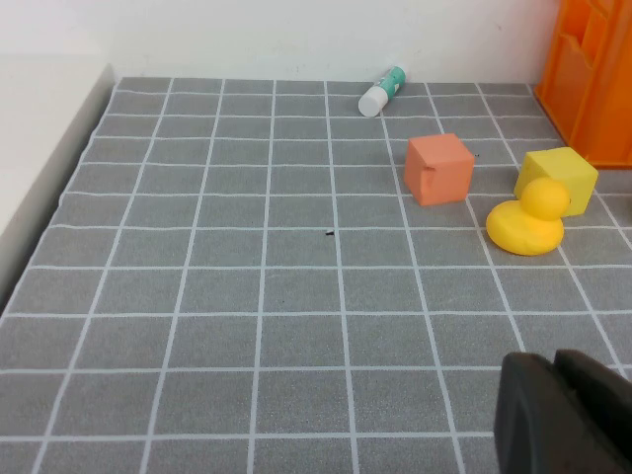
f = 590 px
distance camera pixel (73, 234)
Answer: The camera is 43.0 cm from pixel (73, 234).
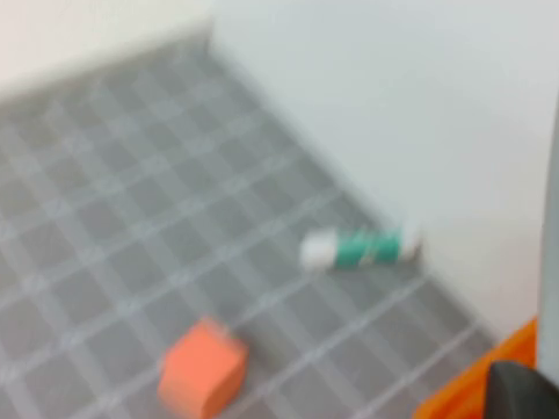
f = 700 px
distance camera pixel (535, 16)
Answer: The camera is 38.1 cm from pixel (535, 16).
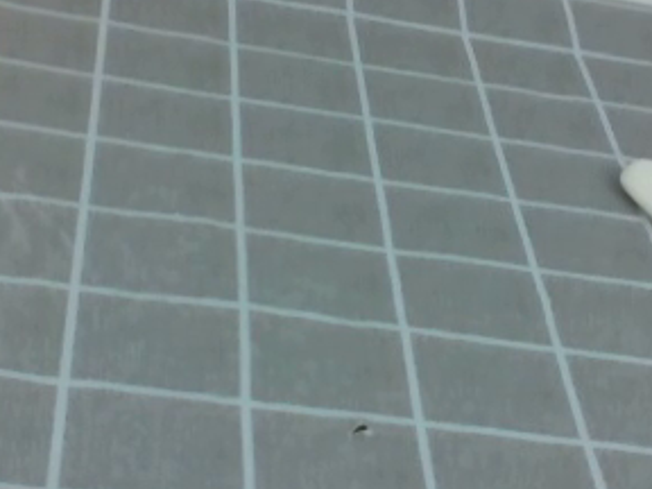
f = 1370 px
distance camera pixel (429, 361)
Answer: The camera is 41.2 cm from pixel (429, 361).
